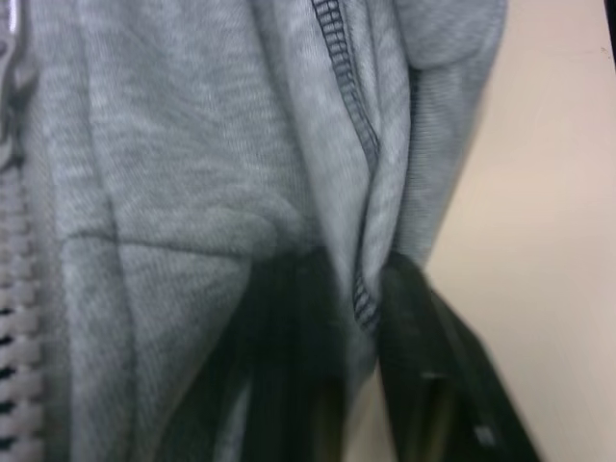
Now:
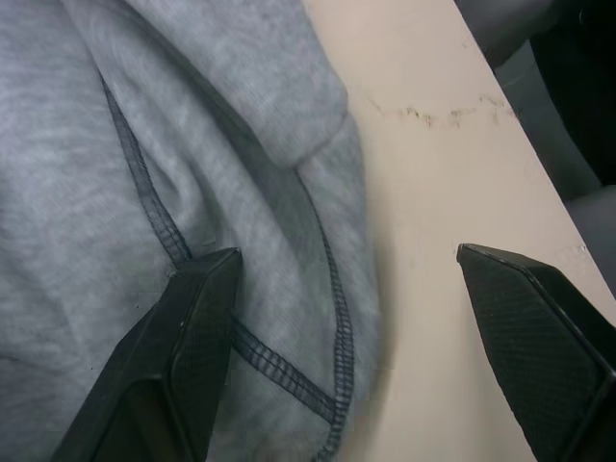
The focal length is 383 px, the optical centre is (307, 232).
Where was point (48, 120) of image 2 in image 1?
out of view
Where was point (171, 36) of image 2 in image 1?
out of view
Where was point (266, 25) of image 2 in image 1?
out of view
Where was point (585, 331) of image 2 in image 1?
on the gripper
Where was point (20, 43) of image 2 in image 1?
out of view
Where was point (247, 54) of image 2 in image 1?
out of view
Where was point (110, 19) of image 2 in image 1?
out of view
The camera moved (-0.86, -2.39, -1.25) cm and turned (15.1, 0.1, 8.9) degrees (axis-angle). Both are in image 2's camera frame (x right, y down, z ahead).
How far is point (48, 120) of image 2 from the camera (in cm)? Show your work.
Same point in image 1: out of view, so can't triangulate
Depth ≈ 8.9 cm
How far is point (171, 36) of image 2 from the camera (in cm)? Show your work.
Same point in image 1: out of view, so can't triangulate
Depth ≈ 8.8 cm
